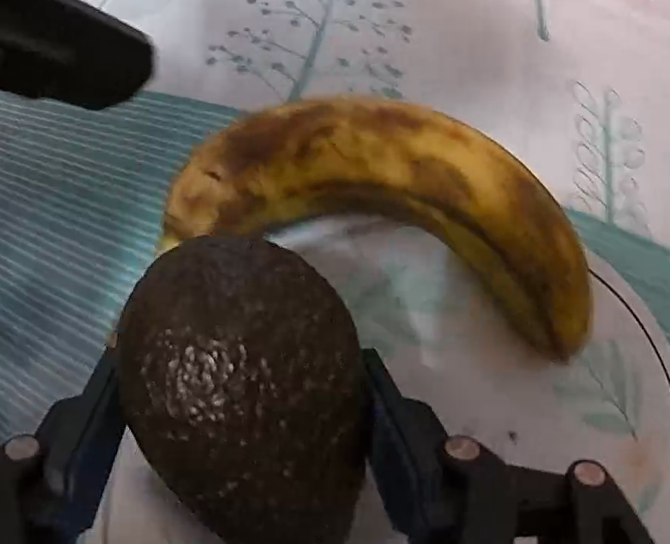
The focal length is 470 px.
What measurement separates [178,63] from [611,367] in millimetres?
205

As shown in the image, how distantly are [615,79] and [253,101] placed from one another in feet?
0.551

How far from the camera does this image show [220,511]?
0.084m

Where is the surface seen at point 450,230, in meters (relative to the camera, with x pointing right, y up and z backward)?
(0.034, 0.012, -0.130)

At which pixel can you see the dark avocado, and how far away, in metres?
(246,397), 0.085 metres

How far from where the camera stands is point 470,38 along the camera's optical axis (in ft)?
0.592

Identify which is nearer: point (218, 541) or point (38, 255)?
point (218, 541)

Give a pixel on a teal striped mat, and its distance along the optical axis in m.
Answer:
[28,200], 0.153 m

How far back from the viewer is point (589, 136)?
0.163 meters

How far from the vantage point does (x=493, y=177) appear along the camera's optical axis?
12.2 cm

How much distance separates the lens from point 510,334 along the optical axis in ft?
0.448

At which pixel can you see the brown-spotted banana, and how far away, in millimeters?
(398, 177), 126 millimeters

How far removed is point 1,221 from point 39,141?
40 mm

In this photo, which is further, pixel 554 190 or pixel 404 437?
pixel 554 190

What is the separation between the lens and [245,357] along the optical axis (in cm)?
8.7

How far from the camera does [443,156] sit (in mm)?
124

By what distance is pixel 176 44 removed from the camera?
0.592 feet

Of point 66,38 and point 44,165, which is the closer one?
point 66,38

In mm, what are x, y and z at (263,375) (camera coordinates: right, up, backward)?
(-13, -20, -87)

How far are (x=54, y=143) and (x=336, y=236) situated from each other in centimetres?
12.6

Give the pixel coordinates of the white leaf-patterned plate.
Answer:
(639, 434)
